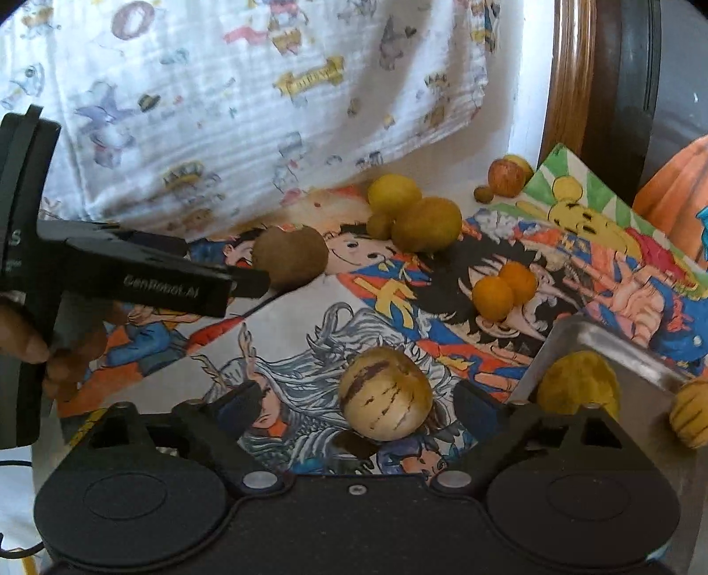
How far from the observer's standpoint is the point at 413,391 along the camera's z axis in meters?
0.150

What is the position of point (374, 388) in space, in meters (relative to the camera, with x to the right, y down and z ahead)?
(0.008, 0.038, 0.147)

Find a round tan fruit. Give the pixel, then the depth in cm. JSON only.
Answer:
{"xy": [427, 224], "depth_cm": 29.4}

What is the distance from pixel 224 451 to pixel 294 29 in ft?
1.006

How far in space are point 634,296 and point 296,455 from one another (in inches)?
13.43

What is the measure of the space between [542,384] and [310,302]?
6.55 inches

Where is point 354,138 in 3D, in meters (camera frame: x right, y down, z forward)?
(-0.003, -0.179, 0.326)

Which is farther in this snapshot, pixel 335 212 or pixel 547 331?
pixel 335 212

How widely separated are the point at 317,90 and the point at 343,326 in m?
0.216

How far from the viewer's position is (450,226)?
0.296 m

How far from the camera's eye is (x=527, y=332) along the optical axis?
0.776 feet

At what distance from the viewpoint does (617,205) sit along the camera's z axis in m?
0.416

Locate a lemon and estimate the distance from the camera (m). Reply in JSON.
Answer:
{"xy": [394, 193], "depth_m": 0.350}

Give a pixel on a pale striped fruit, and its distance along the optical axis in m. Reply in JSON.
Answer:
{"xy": [385, 394], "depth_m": 0.146}

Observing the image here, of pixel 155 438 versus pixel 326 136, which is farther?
pixel 326 136

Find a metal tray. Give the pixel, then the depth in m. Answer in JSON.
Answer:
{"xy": [620, 350], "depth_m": 0.206}

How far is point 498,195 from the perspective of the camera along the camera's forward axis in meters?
0.464

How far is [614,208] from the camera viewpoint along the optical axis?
0.417 meters

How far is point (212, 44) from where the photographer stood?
18.1 centimetres

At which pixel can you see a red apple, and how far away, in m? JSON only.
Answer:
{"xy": [507, 177], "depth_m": 0.443}

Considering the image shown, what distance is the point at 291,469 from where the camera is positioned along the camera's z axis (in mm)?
148

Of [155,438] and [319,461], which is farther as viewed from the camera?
[319,461]

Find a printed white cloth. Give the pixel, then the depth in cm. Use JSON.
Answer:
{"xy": [221, 111], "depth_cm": 22.2}
